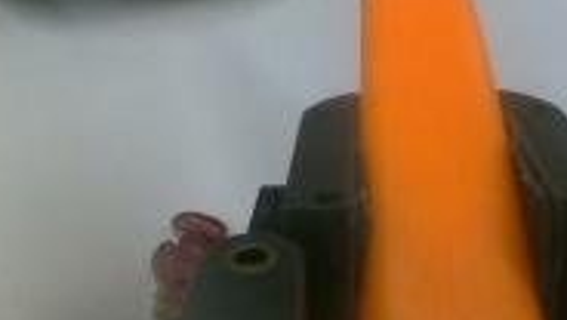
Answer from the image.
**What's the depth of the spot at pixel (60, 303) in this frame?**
19.5 cm.

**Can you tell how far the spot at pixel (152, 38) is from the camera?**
28.3 cm.

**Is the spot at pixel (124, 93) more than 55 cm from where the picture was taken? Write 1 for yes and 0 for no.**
0

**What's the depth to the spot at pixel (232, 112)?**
24.6 cm.

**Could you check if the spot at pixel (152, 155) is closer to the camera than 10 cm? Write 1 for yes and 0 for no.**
0

